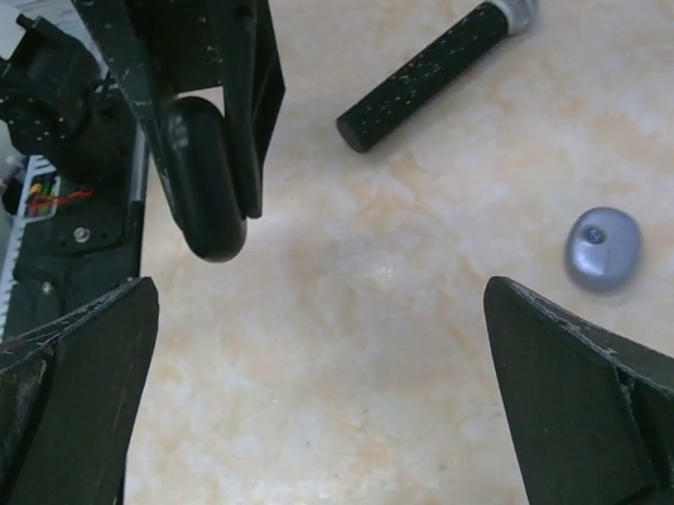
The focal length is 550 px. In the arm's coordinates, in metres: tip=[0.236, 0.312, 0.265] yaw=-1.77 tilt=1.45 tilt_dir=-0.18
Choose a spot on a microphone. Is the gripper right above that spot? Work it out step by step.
Microphone: pixel (501, 19)
Going straight down, the gripper lands at: (391, 454)
Error right in the image ≈ 0.126 m
Error up in the image ≈ 0.359 m
Image right, in the arm's axes = (cos(yaw), sin(yaw)) = (cos(-1.77), sin(-1.77)) = (-0.198, -0.980)
Image up, in the arm's axes = (-sin(yaw), cos(yaw)) = (0.980, -0.198)
Move = error right · image right + error up · image up = 0.126 · (-0.198, -0.980) + 0.359 · (0.980, -0.198) = (0.327, -0.195) m
Target = tip + move = (0.236, 0.312) + (0.327, -0.195) = (0.563, 0.117) m
Length of the move = √(0.327² + (-0.195)²) = 0.381 m
Lined up (within 0.02 m)? 0.381 ≥ 0.02, so no
